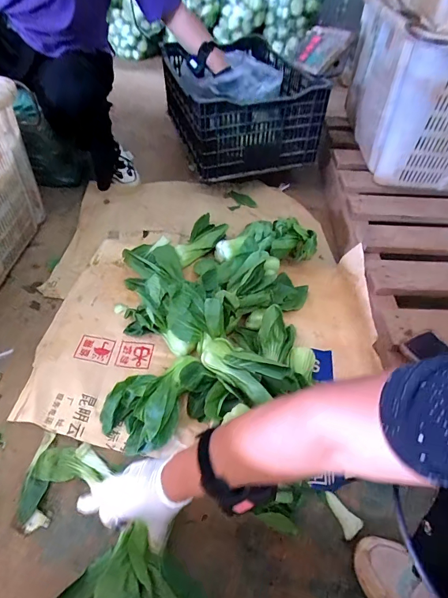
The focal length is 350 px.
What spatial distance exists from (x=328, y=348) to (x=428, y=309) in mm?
215

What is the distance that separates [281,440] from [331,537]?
1.196 ft

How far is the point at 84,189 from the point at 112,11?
131.9 centimetres

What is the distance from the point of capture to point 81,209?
1.05 m

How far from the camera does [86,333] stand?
765 mm

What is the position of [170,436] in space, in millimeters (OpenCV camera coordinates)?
(-96, 244, 605)

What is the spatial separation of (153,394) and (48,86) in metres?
0.85

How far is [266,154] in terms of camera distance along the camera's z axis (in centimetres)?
106.7

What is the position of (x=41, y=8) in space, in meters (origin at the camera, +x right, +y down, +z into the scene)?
(-0.470, -0.743, 0.899)

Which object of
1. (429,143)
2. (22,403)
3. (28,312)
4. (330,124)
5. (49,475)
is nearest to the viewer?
(49,475)

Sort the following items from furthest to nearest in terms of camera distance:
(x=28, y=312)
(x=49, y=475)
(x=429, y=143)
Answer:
(x=429, y=143)
(x=28, y=312)
(x=49, y=475)

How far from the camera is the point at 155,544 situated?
43.3 cm

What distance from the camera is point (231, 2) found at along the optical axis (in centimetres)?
169.7

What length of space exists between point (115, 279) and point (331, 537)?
2.325 ft

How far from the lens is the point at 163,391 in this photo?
0.61m

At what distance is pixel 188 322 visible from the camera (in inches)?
26.60

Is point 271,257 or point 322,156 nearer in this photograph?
point 271,257

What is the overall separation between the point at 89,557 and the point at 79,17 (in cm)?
118.6

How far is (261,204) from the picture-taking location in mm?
1128

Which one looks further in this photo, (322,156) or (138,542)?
(322,156)

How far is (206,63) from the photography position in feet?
3.31

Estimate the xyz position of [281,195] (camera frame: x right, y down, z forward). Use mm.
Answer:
(187, -337, 1152)

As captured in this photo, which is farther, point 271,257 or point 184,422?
point 271,257
